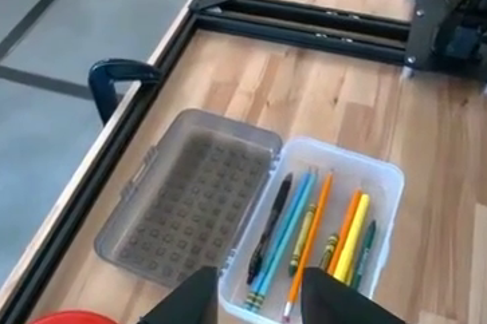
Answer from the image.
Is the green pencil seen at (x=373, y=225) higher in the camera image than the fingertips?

Yes

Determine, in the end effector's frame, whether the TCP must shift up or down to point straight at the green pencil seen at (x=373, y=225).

down

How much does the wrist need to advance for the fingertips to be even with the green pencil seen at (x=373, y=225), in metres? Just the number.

0.337

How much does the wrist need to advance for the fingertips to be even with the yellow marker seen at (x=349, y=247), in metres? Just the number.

0.315

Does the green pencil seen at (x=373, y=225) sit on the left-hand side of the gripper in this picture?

No

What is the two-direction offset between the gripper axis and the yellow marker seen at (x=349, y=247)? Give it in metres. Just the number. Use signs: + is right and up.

+0.117, -0.129

